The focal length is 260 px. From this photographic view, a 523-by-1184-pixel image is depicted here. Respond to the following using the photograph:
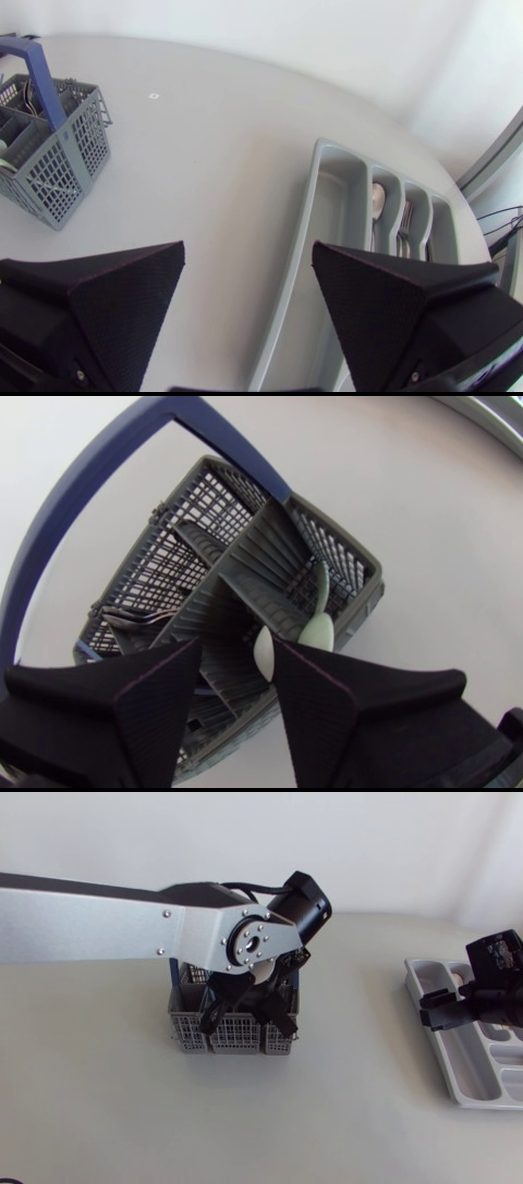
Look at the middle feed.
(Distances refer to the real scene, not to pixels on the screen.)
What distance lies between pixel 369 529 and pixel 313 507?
12.9cm

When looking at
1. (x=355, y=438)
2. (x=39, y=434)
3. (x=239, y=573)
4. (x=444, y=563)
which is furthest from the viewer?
(x=39, y=434)

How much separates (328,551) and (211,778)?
0.272 m

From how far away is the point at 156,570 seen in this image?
207mm

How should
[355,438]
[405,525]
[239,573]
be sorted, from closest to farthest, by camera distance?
[239,573] → [405,525] → [355,438]

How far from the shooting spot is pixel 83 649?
194 millimetres

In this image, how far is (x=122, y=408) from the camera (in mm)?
390

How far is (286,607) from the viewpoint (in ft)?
0.535

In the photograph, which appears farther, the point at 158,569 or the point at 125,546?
the point at 125,546

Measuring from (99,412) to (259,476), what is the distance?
0.524 m

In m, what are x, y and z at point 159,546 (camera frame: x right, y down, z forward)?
(-0.081, -0.036, 0.192)

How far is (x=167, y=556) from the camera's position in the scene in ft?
0.681

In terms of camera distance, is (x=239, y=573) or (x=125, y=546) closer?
(x=239, y=573)

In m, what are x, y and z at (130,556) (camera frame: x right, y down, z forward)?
(-0.101, -0.027, 0.180)

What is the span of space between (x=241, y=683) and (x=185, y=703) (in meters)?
0.078

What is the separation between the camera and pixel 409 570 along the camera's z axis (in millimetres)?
208

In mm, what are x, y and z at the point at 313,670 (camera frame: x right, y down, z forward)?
(14, 21, 67)

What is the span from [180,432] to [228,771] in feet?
1.707

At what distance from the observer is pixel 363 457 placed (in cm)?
24.2

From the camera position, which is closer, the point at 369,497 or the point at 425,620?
the point at 425,620

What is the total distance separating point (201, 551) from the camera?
0.170m

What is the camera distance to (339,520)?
242 mm

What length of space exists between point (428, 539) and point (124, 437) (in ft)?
0.810
